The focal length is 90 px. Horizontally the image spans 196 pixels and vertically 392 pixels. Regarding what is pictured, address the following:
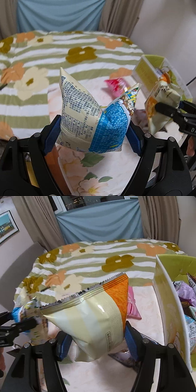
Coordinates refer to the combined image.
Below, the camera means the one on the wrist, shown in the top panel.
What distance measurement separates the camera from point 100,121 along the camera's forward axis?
0.239 feet

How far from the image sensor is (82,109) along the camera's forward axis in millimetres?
75

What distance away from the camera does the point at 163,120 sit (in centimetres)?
14.7

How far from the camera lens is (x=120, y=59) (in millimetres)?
785

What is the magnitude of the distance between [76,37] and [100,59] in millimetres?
388

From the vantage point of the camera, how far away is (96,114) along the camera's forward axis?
0.247ft

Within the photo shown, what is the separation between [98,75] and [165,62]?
1.492 feet

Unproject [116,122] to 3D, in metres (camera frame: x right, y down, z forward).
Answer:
(0.015, 0.021, 0.076)

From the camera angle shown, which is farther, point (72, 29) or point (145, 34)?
point (72, 29)

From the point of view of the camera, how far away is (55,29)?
0.954 meters

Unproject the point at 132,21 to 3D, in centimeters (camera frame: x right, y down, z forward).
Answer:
(55.6, -116.2, 98.0)

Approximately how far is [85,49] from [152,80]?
0.617 metres

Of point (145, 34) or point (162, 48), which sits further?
point (145, 34)

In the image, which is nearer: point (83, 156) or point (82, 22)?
point (83, 156)

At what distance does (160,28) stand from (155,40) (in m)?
0.189

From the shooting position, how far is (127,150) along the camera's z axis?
10.03 inches

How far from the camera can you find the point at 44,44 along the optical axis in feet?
2.052
